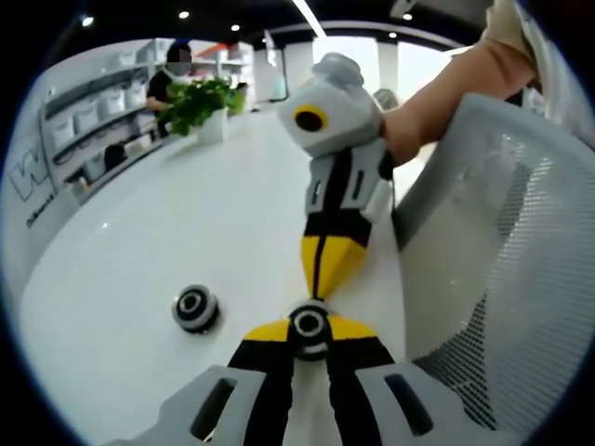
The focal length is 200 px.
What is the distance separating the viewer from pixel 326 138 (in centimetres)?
14.9

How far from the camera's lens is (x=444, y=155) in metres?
0.17

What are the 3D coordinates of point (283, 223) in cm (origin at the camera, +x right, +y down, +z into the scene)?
(-2.6, -0.6, 23.7)

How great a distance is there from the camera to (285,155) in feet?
1.44

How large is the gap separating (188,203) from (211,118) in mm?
510

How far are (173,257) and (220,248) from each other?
6.7 centimetres

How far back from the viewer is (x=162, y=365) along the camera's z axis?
0.10 meters

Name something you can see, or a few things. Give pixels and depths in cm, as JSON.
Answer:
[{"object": "metal wheel", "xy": [309, 323], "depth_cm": 12.3}]

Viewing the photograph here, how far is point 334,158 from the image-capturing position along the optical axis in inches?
6.55

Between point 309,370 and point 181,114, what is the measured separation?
2.692 feet

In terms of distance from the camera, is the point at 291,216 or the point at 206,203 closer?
the point at 291,216

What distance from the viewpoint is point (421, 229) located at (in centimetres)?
21.1

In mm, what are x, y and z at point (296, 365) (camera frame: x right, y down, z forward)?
(-6, 95, 114)

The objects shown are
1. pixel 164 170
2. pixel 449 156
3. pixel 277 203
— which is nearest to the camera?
pixel 449 156

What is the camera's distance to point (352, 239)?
0.14 meters

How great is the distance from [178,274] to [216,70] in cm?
389.0

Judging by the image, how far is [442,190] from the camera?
178mm

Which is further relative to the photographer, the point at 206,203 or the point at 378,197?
the point at 206,203
